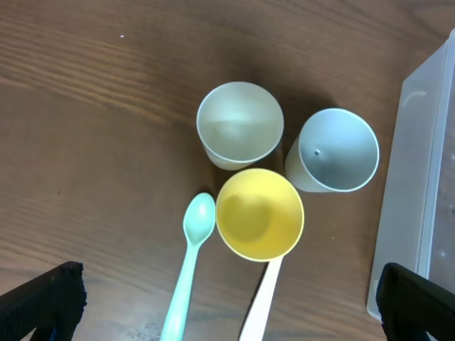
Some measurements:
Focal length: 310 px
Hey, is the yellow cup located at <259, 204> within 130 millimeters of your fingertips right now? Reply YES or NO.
NO.

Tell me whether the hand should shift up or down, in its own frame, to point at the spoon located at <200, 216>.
Down.

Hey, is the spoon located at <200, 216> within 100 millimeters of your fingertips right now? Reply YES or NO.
NO.

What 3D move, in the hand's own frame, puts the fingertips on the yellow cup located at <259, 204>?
36 millimeters to the right, 108 millimeters down and 215 millimeters forward.

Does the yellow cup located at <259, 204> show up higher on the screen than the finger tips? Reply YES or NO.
YES.

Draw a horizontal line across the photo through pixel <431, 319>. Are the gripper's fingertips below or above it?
Above.

